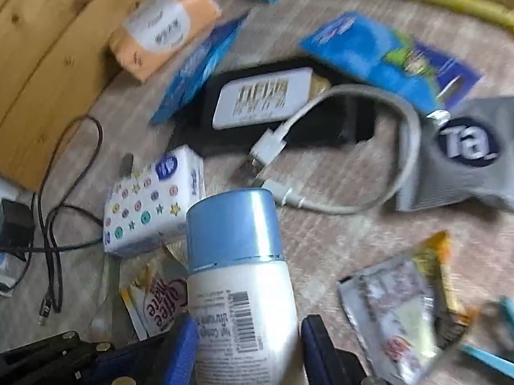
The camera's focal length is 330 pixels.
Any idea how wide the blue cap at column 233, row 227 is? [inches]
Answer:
1.4
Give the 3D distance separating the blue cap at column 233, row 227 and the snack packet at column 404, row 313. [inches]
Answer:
3.2
